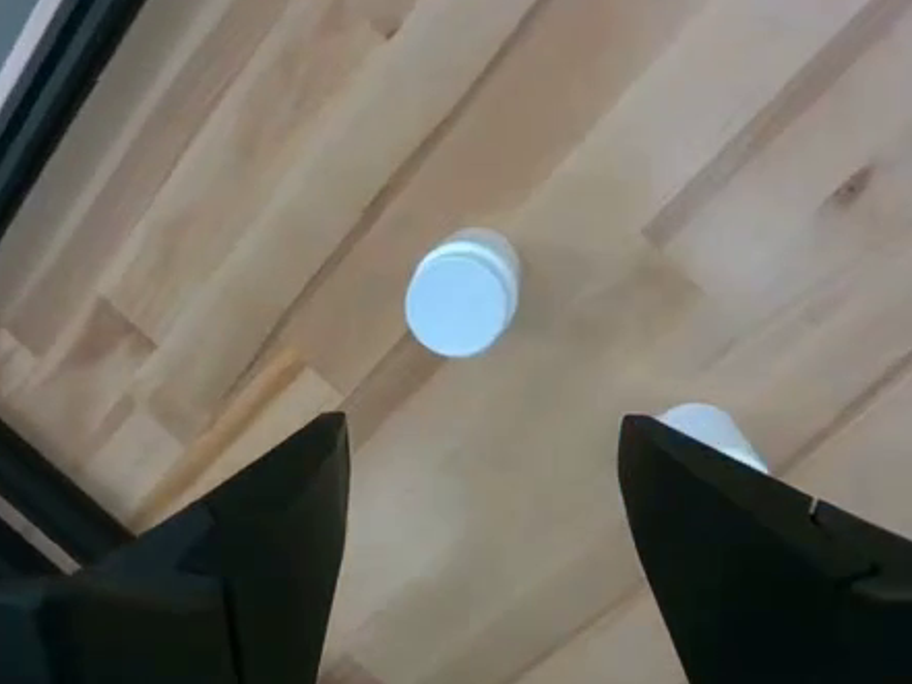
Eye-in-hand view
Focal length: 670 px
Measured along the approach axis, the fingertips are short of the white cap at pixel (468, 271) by 12.7 cm.
